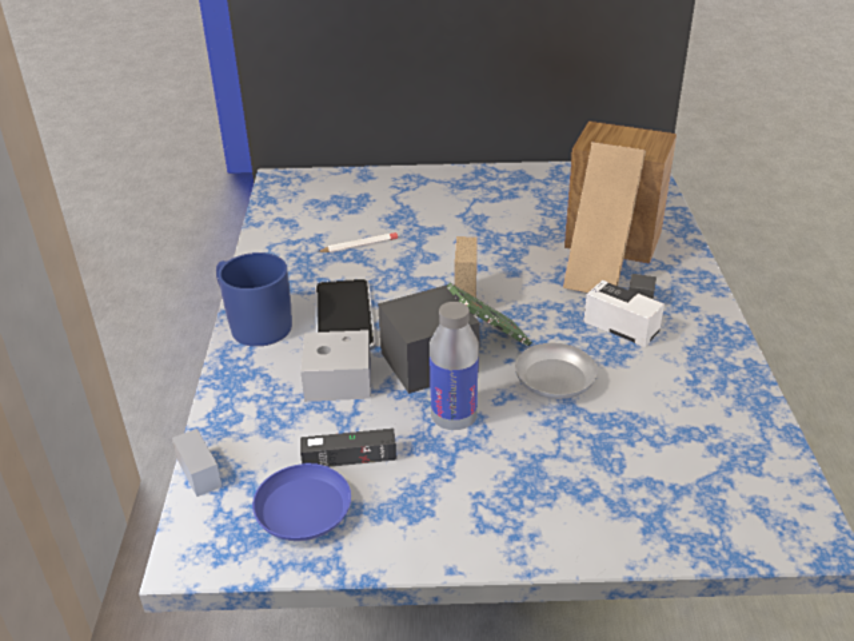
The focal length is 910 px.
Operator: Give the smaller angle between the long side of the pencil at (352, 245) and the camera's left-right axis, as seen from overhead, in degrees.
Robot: 20
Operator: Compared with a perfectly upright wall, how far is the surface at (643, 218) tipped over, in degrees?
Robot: 0
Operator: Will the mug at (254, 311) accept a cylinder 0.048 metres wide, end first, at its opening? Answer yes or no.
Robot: Yes
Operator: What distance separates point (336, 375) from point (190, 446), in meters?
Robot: 0.176
